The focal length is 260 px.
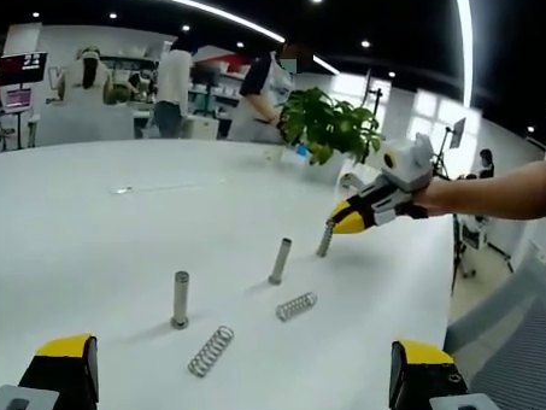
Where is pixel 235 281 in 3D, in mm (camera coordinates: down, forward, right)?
(89, 285, -43)

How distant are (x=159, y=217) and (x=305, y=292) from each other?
0.837ft

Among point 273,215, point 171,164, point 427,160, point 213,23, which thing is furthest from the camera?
point 213,23

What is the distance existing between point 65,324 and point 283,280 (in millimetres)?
252

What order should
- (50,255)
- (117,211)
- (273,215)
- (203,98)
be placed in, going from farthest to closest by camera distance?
(203,98), (273,215), (117,211), (50,255)

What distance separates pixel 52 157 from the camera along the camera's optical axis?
0.572 metres

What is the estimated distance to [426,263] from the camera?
0.458 metres

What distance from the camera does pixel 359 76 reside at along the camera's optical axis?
4784mm

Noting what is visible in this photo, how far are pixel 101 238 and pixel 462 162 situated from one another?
15.593 feet

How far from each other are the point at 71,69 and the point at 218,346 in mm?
2341

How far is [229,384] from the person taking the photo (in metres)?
0.159

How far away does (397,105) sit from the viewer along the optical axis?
4494 millimetres

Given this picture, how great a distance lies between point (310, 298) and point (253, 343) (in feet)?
0.311

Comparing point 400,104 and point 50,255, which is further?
point 400,104

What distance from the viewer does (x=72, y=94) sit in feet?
4.768

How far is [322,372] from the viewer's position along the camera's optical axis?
0.617 ft

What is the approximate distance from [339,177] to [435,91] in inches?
185.93

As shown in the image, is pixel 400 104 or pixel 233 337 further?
pixel 400 104

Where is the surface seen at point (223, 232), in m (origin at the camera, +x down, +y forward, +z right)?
(0.042, 0.393, -0.077)

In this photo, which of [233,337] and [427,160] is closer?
[233,337]

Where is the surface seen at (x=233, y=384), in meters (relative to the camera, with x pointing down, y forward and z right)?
(0.137, 0.160, -0.028)

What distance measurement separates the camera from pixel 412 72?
12.616ft

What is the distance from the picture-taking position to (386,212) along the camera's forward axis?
34.2 centimetres
